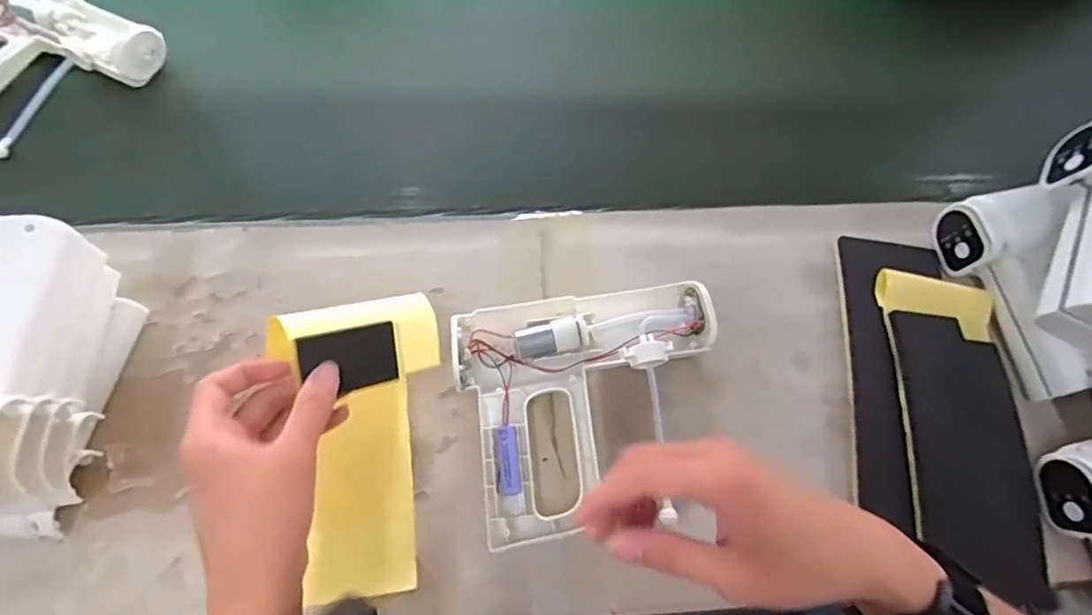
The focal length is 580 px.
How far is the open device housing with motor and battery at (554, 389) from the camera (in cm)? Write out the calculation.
Edge pixels: (452, 376), (717, 322)
True size: about 21.3 cm
Apparent size = sqrt((717 - 452)^2 + (376 - 322)^2) = 270 px
Depth = focal length * true size / apparent size = 580 * 21.3 / 270 = 45.8 cm
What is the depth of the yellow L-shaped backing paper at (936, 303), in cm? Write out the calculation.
Edge pixels: (874, 293), (991, 317)
True size: about 10.5 cm
Apparent size = sqrt((991 - 874)^2 + (317 - 293)^2) = 119 px
Depth = focal length * true size / apparent size = 580 * 10.5 / 119 = 51.2 cm
